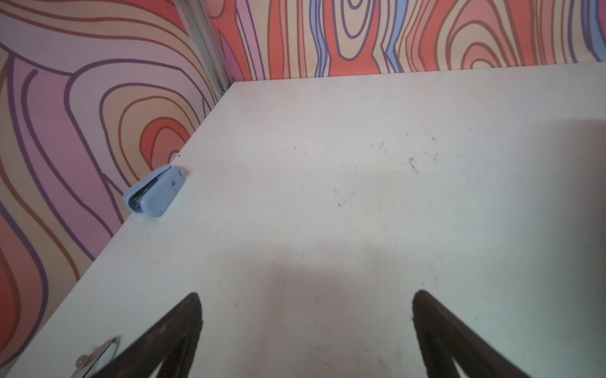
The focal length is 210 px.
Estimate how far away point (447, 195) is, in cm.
19.8
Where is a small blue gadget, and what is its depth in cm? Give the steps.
Pixel: (153, 192)
Opposite edges: (145, 177), (167, 207)
Apparent size = √((167 − 145)² + (207 − 177)²) = 37 px
Real size ≈ 3.8 cm
Depth = focal length × real size ÷ apparent size = 210 × 3.8 ÷ 37 = 21.6 cm
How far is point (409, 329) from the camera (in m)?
0.14
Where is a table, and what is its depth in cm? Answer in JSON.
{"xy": [328, 163], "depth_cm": 24.6}
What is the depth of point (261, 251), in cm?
18.9
